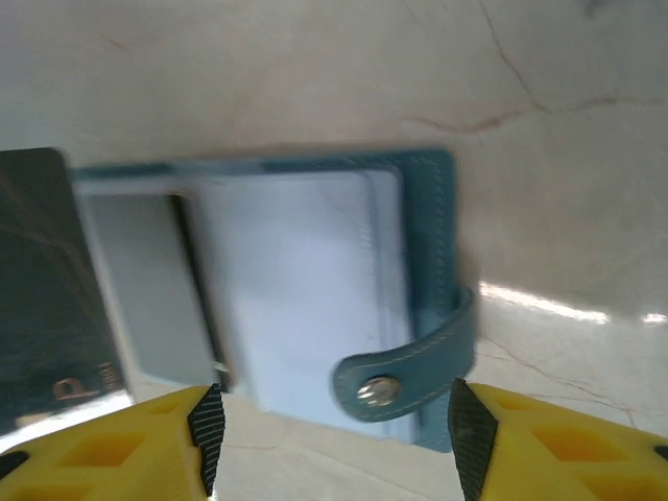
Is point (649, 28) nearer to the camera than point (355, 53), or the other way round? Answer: Point (649, 28).
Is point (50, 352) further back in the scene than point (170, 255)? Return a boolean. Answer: False
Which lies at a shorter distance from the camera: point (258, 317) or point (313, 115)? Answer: Point (313, 115).
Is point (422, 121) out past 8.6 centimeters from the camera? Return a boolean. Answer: True
